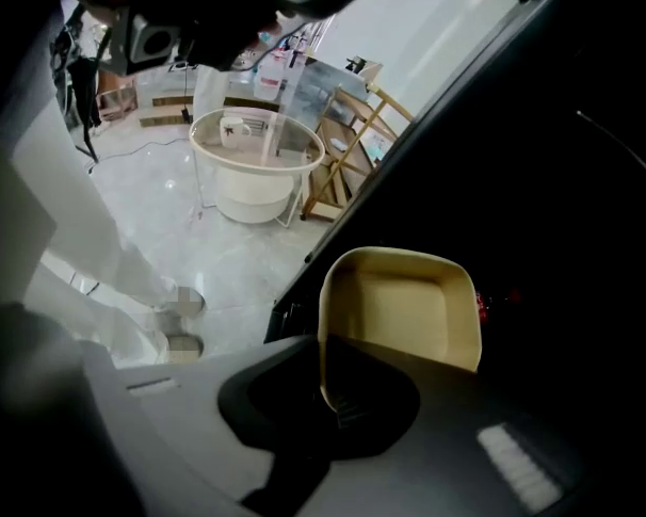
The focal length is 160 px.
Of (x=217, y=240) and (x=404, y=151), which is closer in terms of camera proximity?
(x=404, y=151)

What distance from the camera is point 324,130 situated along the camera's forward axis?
0.88m

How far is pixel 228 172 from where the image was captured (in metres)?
0.59

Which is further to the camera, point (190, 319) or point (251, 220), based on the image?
point (251, 220)

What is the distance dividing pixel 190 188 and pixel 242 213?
481 mm

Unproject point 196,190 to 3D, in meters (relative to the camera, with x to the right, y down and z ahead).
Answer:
(-0.810, -0.438, 0.825)

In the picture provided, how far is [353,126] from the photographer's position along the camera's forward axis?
1054 mm

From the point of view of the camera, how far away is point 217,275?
69.2cm

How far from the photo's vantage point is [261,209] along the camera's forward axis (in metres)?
0.79

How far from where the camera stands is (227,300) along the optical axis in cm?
66.8

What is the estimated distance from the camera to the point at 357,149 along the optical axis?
2.972 feet

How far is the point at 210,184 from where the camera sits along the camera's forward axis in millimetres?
900

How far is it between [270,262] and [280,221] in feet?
0.94

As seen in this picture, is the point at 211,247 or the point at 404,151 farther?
the point at 211,247

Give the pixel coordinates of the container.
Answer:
(402, 307)

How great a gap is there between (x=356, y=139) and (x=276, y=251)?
68.0 cm

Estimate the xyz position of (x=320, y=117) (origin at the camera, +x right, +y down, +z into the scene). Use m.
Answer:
(-0.019, -1.105, 1.020)

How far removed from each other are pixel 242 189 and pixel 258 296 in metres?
0.54
